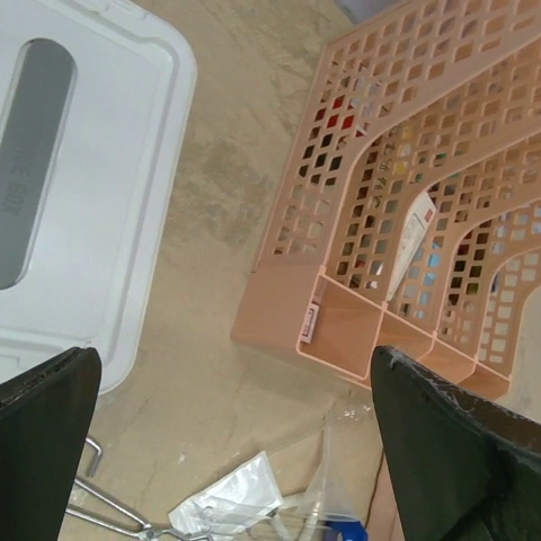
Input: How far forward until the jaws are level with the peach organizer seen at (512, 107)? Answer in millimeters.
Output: Around 278 millimeters to go.
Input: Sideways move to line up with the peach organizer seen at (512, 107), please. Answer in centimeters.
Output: About 21.2 centimeters to the right.
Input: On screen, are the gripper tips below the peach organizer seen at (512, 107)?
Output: Yes.
